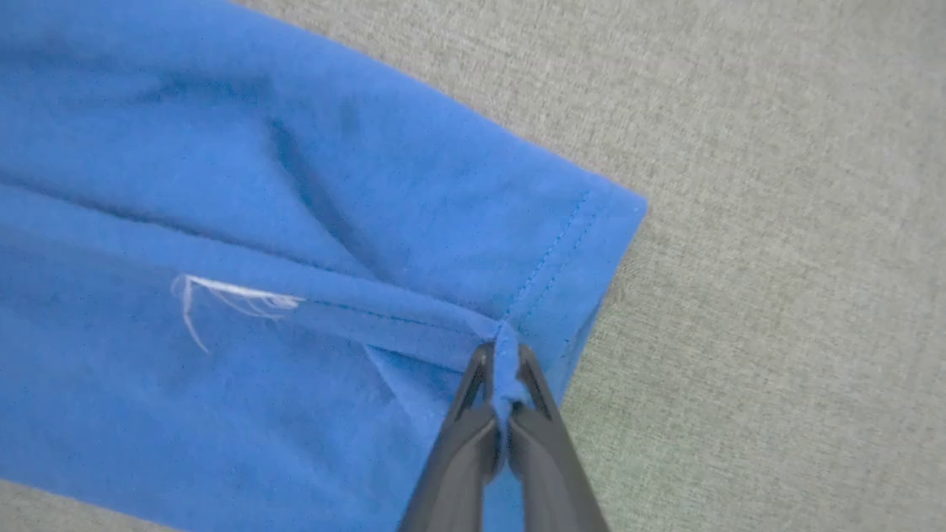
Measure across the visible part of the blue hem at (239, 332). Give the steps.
Actual span ≈ 14.2 cm
Opposite edges: (181, 531), (326, 38)
Apparent span = √((326 − 181)² + (531 − 38)²) = 514 px
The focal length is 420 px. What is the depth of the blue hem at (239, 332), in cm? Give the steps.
Depth = focal length × actual span ÷ apparent span = 420 × 14.2 ÷ 514 = 11.6 cm
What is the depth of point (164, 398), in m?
0.11
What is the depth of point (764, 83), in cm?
13.4
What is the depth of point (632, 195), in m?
0.12
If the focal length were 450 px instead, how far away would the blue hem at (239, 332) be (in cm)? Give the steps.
Depth = focal length × actual span ÷ apparent span = 450 × 14.2 ÷ 514 = 12.4 cm
